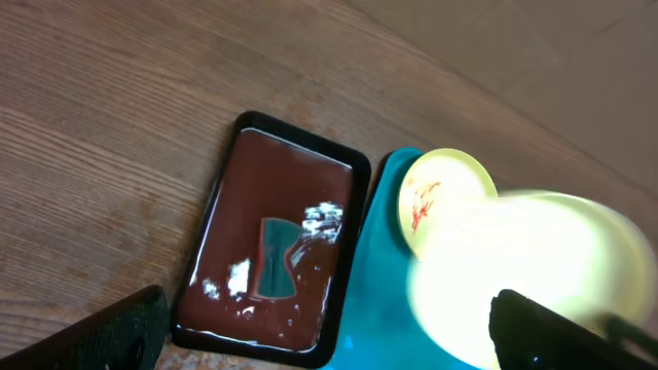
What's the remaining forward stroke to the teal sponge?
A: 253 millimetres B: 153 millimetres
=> A
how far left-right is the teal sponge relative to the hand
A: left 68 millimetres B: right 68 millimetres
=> A
